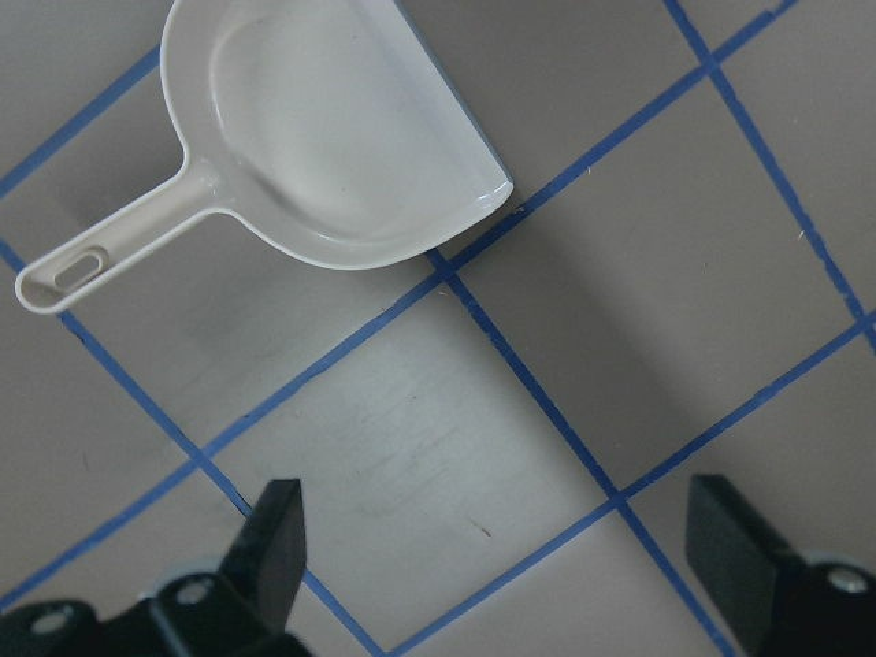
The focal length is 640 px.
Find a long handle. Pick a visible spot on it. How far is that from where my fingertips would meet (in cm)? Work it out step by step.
Where the fingertips would meet: at (495, 482), depth ≈ 15.9 cm
Long handle: at (99, 253), depth ≈ 38.3 cm
Ahead = object depth - fingertip depth = 38.3 - 15.9 = 22.4 cm
Right of the fingertips ≈ -22.1 cm
Down from the fingertips ≈ -8.3 cm
Distance = √(ahead² + right² + down²) = √(22.4² + (-22.1)² + (-8.3)²) = 32.5 cm
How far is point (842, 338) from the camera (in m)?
0.506
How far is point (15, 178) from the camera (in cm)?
44.0
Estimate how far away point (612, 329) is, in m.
0.492
